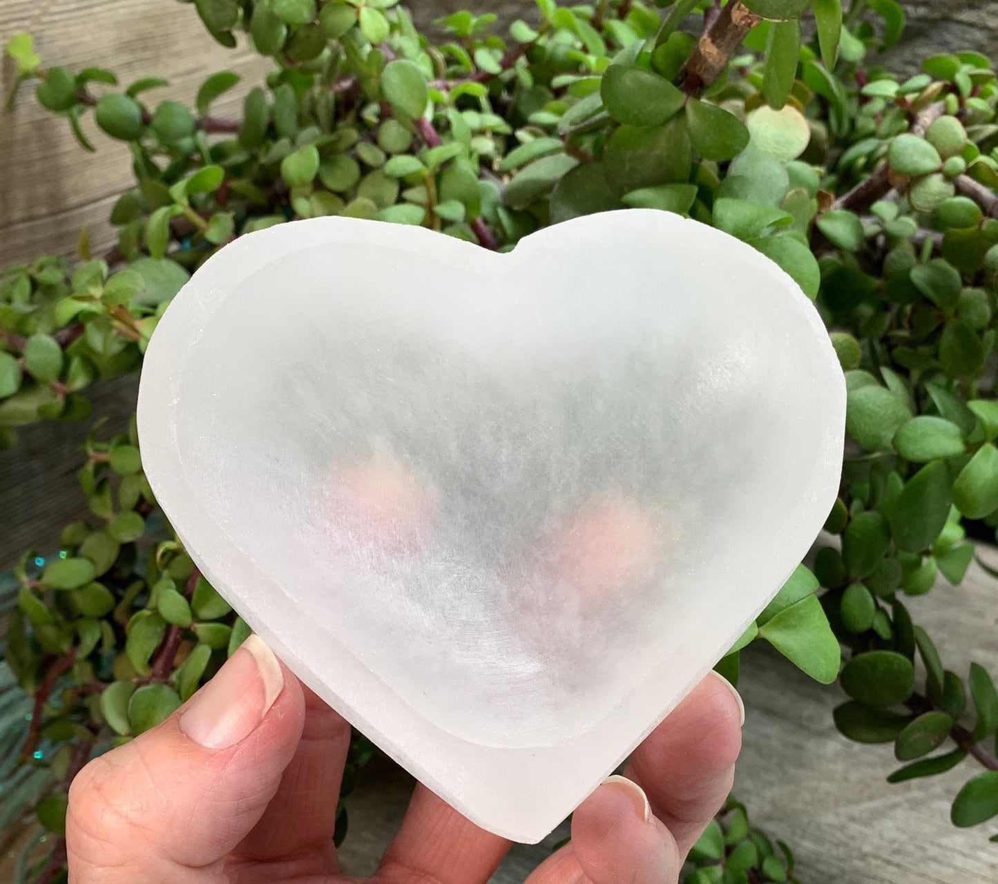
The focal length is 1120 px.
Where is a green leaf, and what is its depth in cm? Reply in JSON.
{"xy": [805, 639], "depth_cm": 17.7}
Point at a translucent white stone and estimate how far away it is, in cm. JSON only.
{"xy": [493, 479], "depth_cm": 17.7}
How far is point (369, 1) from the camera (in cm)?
21.1
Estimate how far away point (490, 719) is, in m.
0.17
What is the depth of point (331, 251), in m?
0.17
